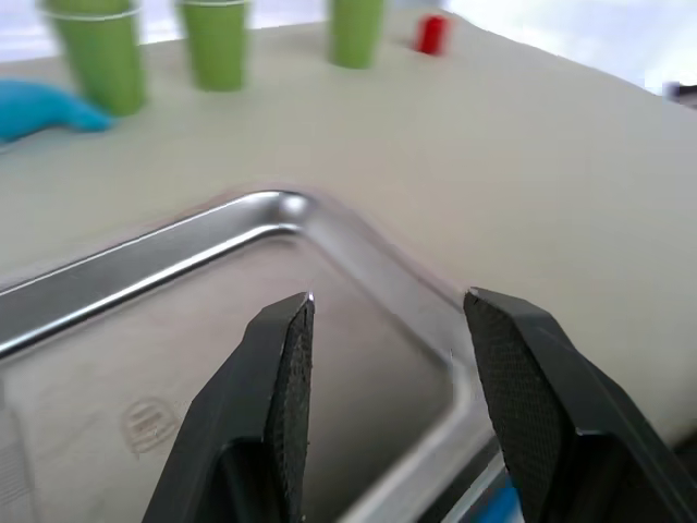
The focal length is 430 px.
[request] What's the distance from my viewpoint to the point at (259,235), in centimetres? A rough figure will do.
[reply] 29 cm
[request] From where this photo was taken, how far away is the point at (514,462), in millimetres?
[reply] 76 mm
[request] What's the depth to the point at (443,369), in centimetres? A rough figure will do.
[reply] 22 cm
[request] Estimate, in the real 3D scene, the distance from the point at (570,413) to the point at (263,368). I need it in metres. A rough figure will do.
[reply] 0.05 m
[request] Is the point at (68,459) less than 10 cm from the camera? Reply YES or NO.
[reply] NO
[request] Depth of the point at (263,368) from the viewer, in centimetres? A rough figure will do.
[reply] 7 cm
